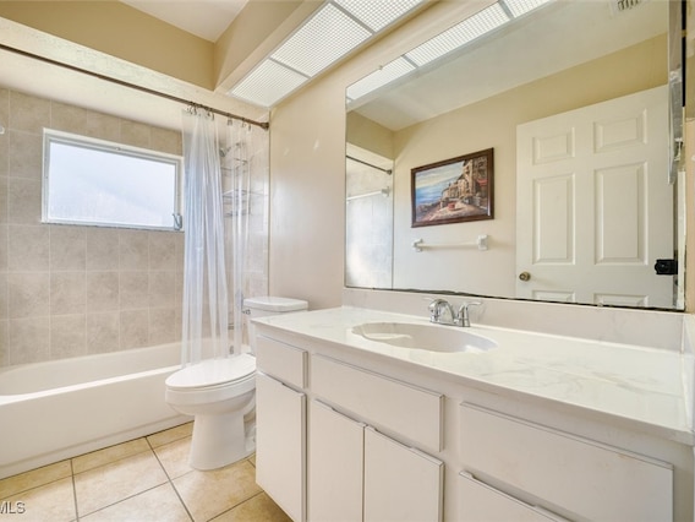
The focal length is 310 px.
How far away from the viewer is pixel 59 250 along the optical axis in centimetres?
218

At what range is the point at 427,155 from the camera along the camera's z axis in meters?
1.45

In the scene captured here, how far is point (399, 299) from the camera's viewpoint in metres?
1.48

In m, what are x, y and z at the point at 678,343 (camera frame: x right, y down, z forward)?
(0.88, 0.22, 0.88)

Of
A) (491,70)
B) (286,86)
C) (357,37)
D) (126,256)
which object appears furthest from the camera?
(126,256)

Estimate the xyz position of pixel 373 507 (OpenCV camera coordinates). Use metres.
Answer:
(0.07, 0.70, 0.90)

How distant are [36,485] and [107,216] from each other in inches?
70.0

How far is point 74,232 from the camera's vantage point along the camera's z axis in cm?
223

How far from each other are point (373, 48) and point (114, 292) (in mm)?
2531

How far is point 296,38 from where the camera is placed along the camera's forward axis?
157 centimetres

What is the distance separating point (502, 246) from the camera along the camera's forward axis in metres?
1.22

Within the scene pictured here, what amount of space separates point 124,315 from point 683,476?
3.04 metres

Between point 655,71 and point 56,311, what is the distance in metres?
3.36

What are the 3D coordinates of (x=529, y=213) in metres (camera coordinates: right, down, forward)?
(0.65, -0.17, 1.16)

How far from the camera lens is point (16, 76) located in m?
1.82

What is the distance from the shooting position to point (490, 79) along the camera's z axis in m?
1.29

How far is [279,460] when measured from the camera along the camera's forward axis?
1.21 m

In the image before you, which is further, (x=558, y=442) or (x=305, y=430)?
(x=305, y=430)

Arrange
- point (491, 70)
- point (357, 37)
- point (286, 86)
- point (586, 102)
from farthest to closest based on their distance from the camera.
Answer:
1. point (286, 86)
2. point (357, 37)
3. point (491, 70)
4. point (586, 102)

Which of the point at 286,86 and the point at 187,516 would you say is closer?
the point at 187,516

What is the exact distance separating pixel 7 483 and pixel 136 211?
1864 mm

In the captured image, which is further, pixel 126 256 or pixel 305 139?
pixel 126 256

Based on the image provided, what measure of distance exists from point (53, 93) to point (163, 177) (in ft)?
2.81
